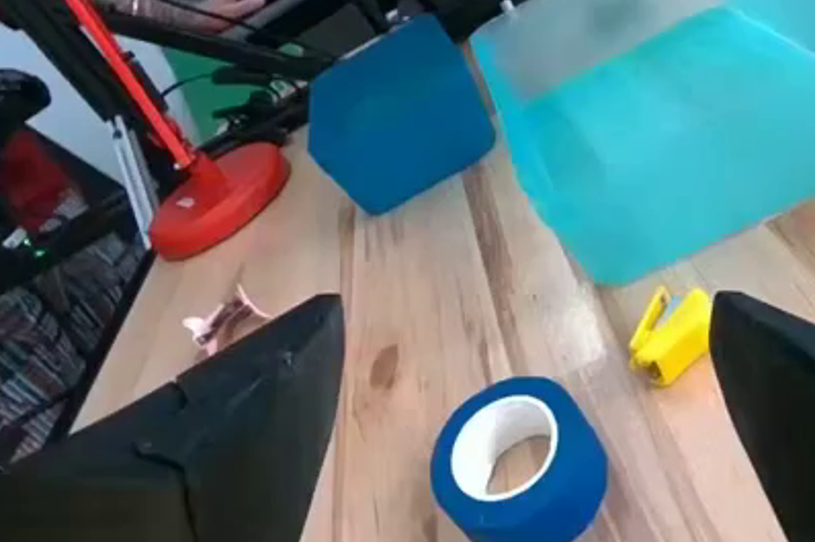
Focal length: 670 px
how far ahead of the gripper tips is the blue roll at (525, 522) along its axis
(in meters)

roughly 0.077 m

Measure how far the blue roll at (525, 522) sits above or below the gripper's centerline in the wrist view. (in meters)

down 0.124 m

